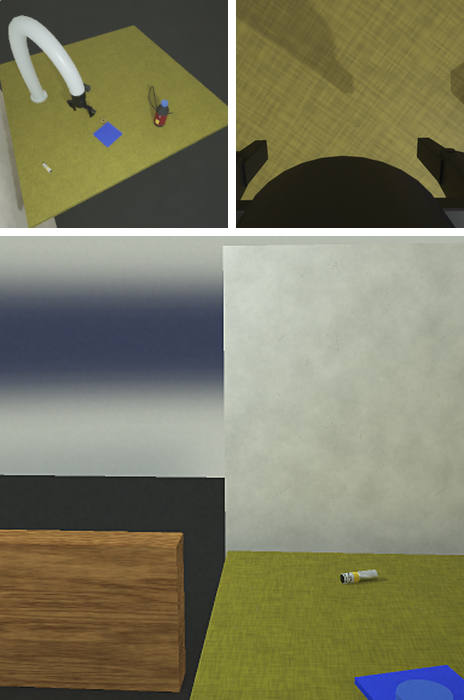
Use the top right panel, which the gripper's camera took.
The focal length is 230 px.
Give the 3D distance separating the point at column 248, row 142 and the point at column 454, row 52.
It comes to 16.6 centimetres.
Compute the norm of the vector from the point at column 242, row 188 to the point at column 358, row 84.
Looks like 10.1 centimetres.
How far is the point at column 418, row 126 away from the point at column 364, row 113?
I get 4.2 centimetres.
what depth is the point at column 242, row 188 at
Its depth is about 9.9 centimetres.
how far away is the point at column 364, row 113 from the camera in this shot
16.9 centimetres.
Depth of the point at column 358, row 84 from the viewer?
16.4 centimetres.
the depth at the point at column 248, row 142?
17.1 centimetres, roughly.
